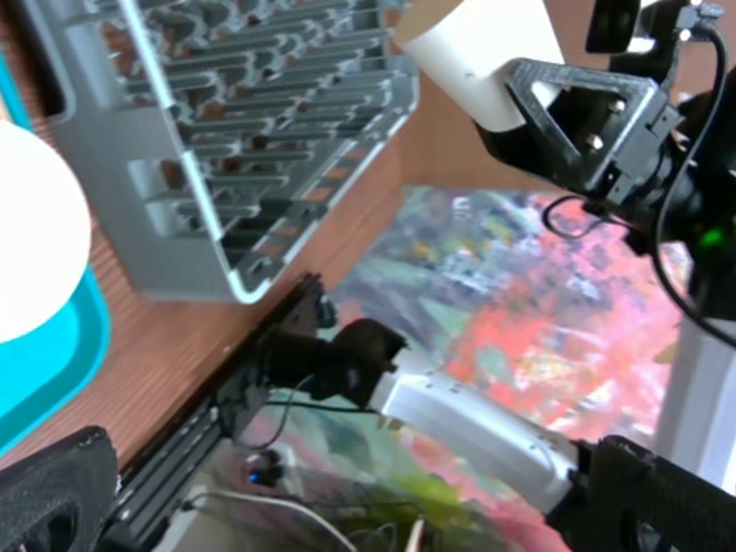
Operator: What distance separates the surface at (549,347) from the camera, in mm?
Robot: 1050mm
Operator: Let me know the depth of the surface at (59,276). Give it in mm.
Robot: 305mm
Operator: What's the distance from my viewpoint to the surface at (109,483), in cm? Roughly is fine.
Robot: 9cm
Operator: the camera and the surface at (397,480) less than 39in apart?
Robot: no
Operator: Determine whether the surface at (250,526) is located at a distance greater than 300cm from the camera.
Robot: no
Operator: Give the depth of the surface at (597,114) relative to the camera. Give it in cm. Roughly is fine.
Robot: 28cm
